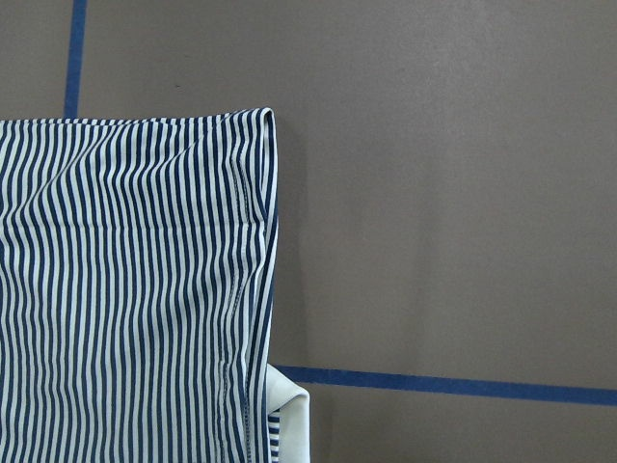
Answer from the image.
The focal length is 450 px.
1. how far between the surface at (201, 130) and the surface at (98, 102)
Measured in 3D, the distance from the surface at (201, 130) to the surface at (98, 102) is 3.0 inches.
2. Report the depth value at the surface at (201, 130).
Along the camera's viewing axis, the surface at (201, 130) is 11.6 inches out.
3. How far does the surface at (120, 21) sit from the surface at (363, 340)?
distance from the surface at (363, 340) to the surface at (120, 21) is roughly 10.6 inches
